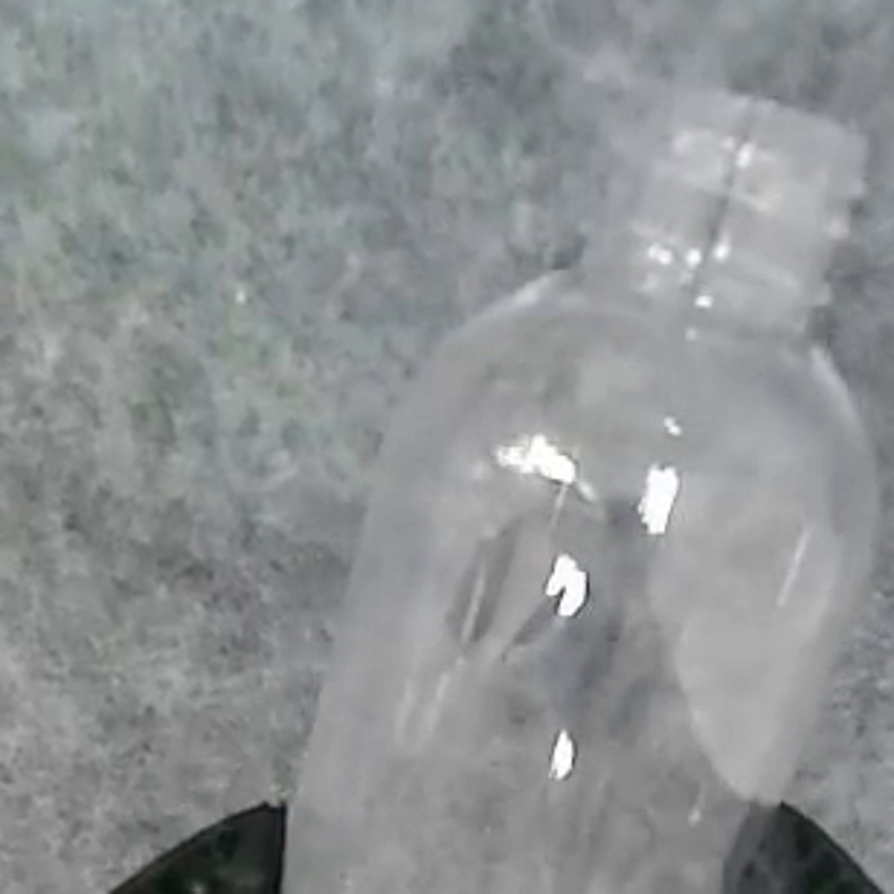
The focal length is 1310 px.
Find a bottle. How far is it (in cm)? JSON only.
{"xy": [616, 552], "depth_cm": 12.3}
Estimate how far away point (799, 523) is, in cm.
12.5
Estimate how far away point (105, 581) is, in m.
0.129
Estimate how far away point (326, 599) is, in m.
0.130
